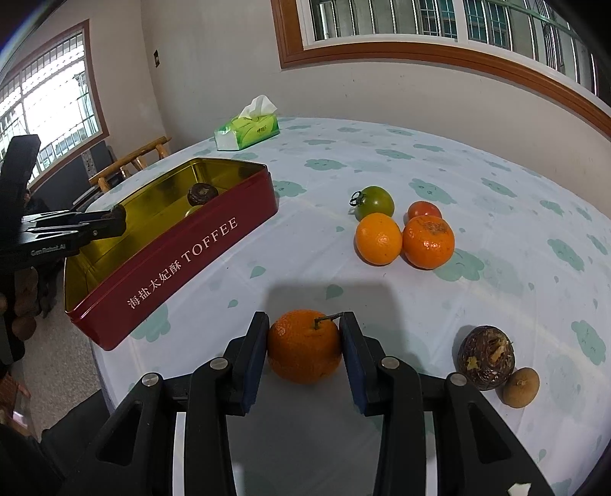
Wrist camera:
Along the camera's viewing axis, the surface at (485, 332) is 99 millimeters out.
The actual distance between the surface at (485, 332) and the surface at (118, 147) is close to 3088 millimeters.
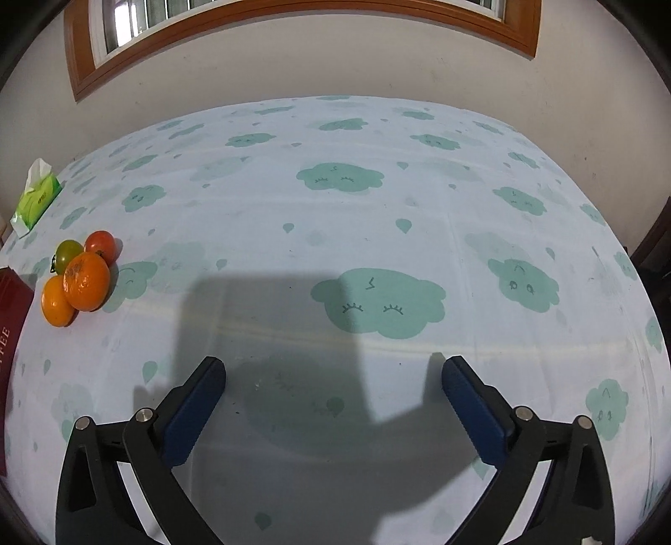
Along the camera's viewing axis, the surface at (192, 396) is 77 millimeters out.
The actual distance between the surface at (312, 214) and the surface at (271, 146) is close to 137 millimeters.
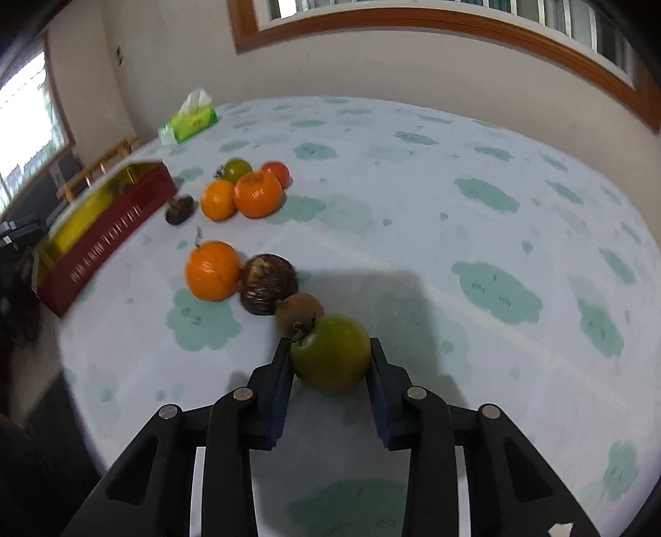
Along the camera's viewing axis, the surface at (240, 118) is 491 millimeters out.
The actual distance between the surface at (240, 118) and the surface at (246, 90) is close to 620 millimeters.
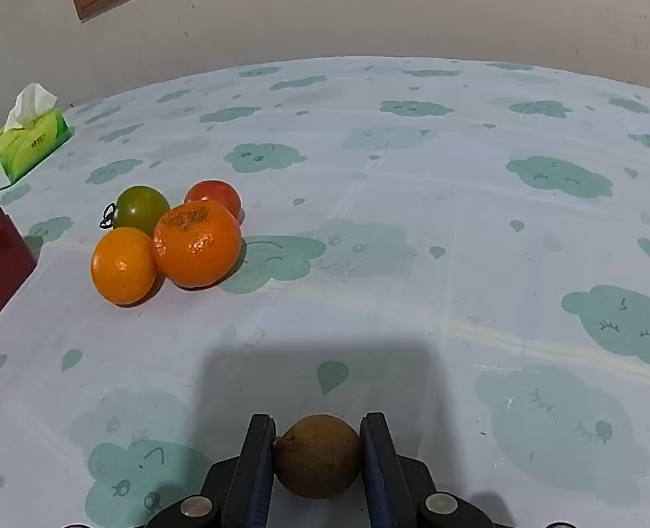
Along the camera's viewing axis, the surface at (597, 164) is 240 millimeters out.
The actual distance between the surface at (54, 148) and the surface at (228, 407) is close to 558 millimeters.
